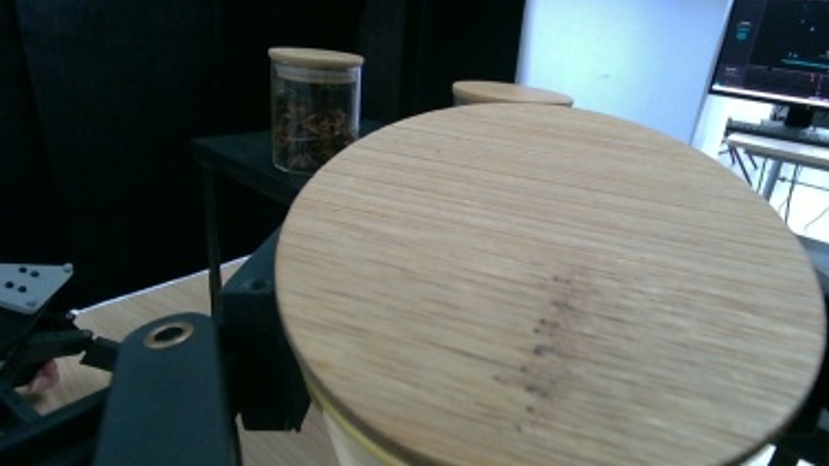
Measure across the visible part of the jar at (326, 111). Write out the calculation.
Real size ≈ 6.1 cm
Opposite edges: (271, 111), (357, 111)
Size in pixels = 357 - 271 = 86 px
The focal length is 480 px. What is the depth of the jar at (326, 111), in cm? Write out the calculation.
Distance = focal length * real size / size in pixels = 480 * 6.1 / 86 = 34.0 cm
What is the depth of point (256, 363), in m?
0.08
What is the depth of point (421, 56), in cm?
165.5
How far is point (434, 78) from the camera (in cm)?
171.1
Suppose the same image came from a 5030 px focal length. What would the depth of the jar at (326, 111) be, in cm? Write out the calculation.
Distance = focal length * real size / size in pixels = 5030 * 6.1 / 86 = 356.8 cm
